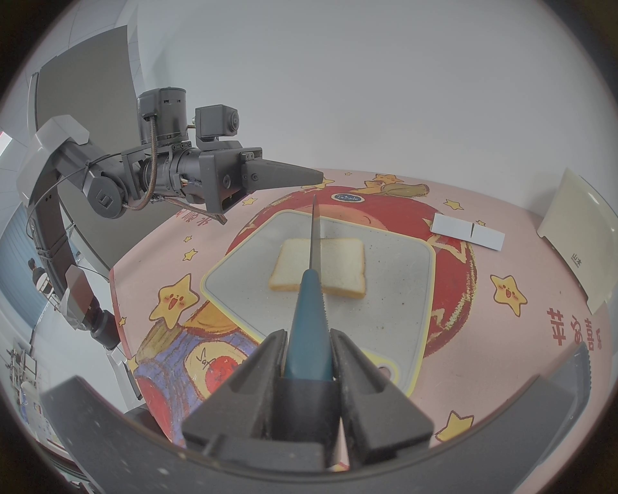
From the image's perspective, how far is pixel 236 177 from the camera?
0.137 meters

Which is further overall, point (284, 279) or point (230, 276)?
point (230, 276)

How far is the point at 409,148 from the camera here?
32.8 centimetres

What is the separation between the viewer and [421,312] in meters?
0.134

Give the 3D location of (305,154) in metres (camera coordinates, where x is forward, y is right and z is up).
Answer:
(0.478, -0.009, 0.288)

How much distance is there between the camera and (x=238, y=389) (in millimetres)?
45

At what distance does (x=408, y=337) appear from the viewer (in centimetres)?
12.1

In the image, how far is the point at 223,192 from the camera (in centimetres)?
12.4

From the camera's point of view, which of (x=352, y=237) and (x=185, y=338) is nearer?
(x=185, y=338)

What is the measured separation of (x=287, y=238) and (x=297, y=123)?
1.285 feet

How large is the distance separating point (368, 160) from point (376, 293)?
380mm

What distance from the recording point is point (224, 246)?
0.258m

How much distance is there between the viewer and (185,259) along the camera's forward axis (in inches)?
9.78

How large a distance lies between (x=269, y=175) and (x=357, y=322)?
15.7 cm

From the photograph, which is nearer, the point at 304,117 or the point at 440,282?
the point at 440,282

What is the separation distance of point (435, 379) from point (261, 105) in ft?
2.287

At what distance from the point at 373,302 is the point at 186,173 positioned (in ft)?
0.725

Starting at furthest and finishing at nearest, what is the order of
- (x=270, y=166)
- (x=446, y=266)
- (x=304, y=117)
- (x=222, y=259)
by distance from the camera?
(x=304, y=117)
(x=222, y=259)
(x=446, y=266)
(x=270, y=166)

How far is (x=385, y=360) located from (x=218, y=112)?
0.256m

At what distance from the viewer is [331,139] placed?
1.343 feet

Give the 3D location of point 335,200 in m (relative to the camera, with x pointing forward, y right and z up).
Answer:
(0.319, 0.054, 0.093)

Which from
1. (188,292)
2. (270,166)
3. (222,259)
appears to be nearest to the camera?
(270,166)

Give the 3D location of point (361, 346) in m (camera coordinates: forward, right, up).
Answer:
(0.124, 0.045, -0.083)
